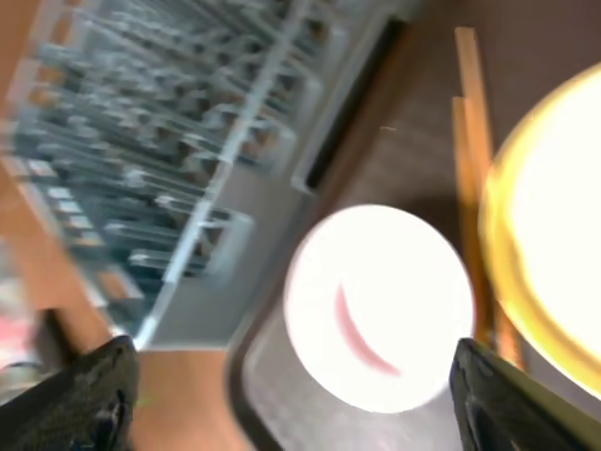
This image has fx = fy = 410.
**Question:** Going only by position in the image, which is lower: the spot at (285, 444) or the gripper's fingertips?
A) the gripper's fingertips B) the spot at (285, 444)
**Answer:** B

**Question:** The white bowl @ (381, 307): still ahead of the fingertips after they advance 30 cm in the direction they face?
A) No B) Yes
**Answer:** A

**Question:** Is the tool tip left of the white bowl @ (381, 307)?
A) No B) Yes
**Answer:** B

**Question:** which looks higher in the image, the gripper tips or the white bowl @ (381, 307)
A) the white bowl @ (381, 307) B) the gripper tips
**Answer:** A

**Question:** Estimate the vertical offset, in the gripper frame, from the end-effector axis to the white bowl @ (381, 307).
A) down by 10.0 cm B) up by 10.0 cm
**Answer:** A

